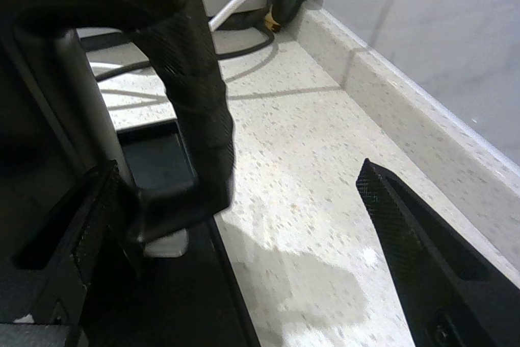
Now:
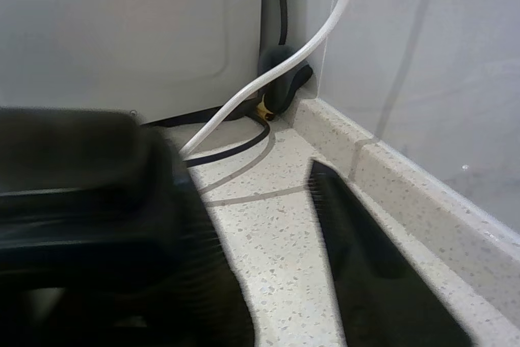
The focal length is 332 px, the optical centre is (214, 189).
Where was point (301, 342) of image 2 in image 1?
[277, 201]
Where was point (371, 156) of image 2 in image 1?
[361, 63]
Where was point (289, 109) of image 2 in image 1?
[295, 21]
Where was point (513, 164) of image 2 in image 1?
[475, 63]
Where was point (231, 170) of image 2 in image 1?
[234, 73]
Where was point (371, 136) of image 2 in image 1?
[365, 45]
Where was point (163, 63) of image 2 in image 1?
out of view
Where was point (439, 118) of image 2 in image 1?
[423, 24]
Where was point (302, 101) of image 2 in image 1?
[307, 12]
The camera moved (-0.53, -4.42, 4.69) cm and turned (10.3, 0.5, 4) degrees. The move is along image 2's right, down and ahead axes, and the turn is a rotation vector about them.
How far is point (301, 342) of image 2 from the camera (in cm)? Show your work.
In image 1: (277, 201)
Lens distortion: small
Corrected for the turn = (277, 201) rotated by (-10.3, -0.5, -4) degrees = (278, 257)
Parallax in y = 257 − 342 = -85 px
Pixels from centre = 257 − 189 = 68 px
Depth = (focal length × move down − pixels from centre × move ahead) / parallax = (332 × (-4.42) − 68 × 4.69) / (-85) = (-1467.44 − 318.92) / (-85) = -1786.36 / (-85) = 21.0 cm
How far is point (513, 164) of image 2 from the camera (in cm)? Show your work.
In image 1: (475, 63)
Lens distortion: small
Corrected for the turn = (475, 63) rotated by (-10.3, -0.5, -4) degrees = (450, 112)
Parallax in x = 450 − 513 = -63 px
Pixels from centre = 450 − 214 = 236 px
Depth = (focal length × move right − pixels from centre × move ahead) / parallax = (332 × (-0.53) − 236 × 4.69) / (-63) = (-175.96 − 1106.84) / (-63) = -1282.8 / (-63) = 20.4 cm
